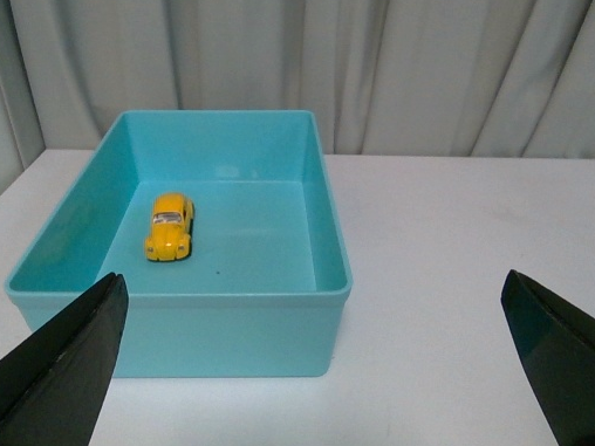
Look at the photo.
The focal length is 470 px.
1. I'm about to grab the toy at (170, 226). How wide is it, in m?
0.042 meters.
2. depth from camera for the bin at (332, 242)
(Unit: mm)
363 millimeters.
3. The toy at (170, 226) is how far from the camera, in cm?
47.6 centimeters.
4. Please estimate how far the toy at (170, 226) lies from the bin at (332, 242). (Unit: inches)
7.3 inches.
